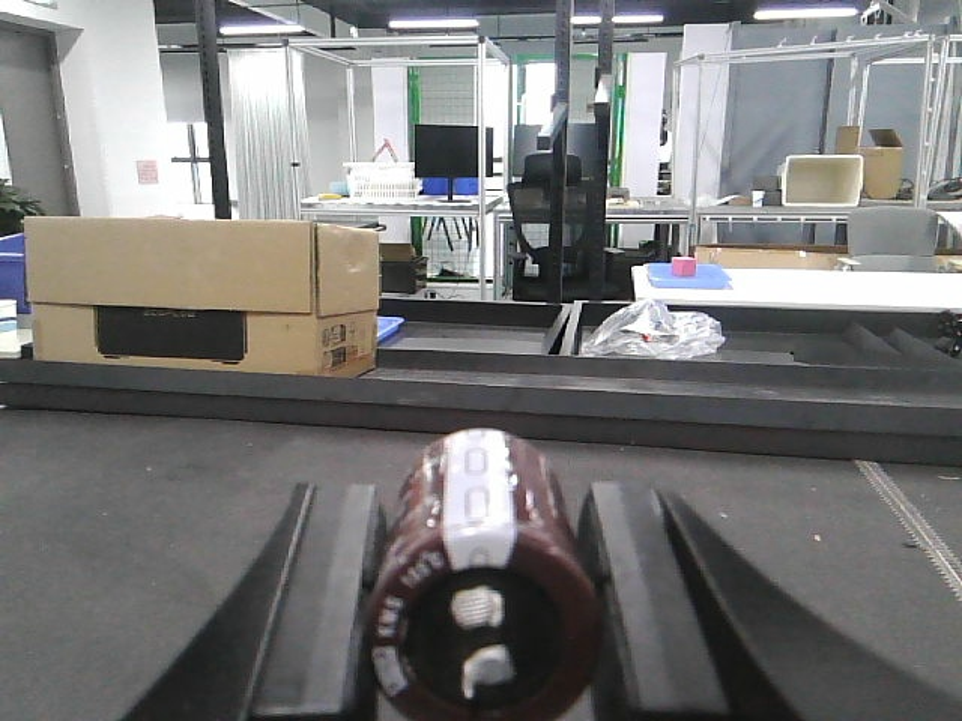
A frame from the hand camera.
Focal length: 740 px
Side to side, the width of the cardboard box at (262,296) is about 210mm.
The direct distance between the plastic bag at (642,329) and the cylindrical capacitor at (486,627) works out to 1536mm.
From the viewpoint of this photo, the plastic bag is 1584mm away.
Of the cardboard box at (262,296) and the metal strip at (947,564), the one sitting further away is the cardboard box.
